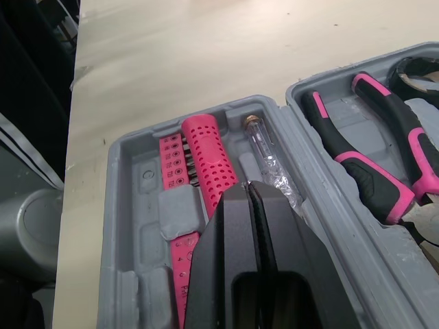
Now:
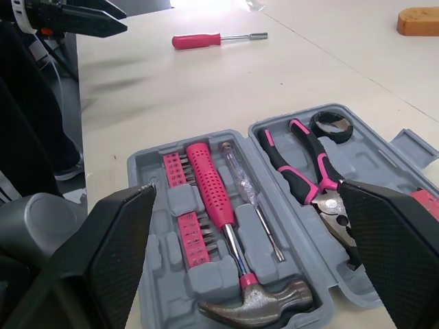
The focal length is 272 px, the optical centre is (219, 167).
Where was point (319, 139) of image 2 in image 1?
[407, 103]
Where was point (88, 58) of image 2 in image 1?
[92, 16]
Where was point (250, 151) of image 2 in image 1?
[288, 129]
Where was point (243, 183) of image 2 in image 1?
[277, 182]
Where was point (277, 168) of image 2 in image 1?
[335, 157]
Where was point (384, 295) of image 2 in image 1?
on the gripper
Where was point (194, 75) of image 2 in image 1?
[213, 24]
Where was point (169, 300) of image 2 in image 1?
out of view
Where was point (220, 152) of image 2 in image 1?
[243, 131]
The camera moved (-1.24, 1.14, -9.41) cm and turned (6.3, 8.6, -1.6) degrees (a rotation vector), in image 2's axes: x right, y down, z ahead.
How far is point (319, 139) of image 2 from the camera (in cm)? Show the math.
Same point in image 1: (407, 103)
Lens distortion: small
With the camera's turn undone = (407, 103) rotated by (-6.3, -8.6, 1.6) degrees = (350, 142)
Disparity in x = 350 - 319 = 31 px
Pixels from centre = 350 - 219 = 131 px
Depth = (focal length × move right - pixels from centre × move ahead) / disparity = (272 × (-1.24) - 131 × (-9.41)) / 31 = (-337.28 - (-1232.71)) / 31 = 895.43 / 31 = 28.9 cm
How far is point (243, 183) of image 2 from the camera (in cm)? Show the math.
Same point in image 1: (277, 182)
Lens distortion: small
With the camera's turn undone = (277, 182) rotated by (-6.3, -8.6, 1.6) degrees = (235, 213)
Disparity in y = 213 - 183 = 30 px
Pixels from centre = 213 - 167 = 46 px
Depth = (focal length × move down - pixels from centre × move ahead) / disparity = (272 × 1.14 - 46 × (-9.41)) / 30 = (310.08 - (-432.86)) / 30 = 742.94 / 30 = 24.8 cm
